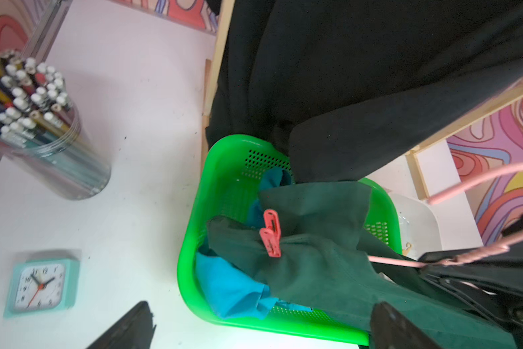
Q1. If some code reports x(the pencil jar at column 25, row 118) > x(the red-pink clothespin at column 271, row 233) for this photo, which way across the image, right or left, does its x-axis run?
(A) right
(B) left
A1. (B)

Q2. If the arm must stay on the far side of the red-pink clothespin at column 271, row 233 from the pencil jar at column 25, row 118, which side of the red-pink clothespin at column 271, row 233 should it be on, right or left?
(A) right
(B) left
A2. (A)

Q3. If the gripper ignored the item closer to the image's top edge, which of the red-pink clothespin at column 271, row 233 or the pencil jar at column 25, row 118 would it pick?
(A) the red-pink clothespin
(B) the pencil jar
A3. (A)

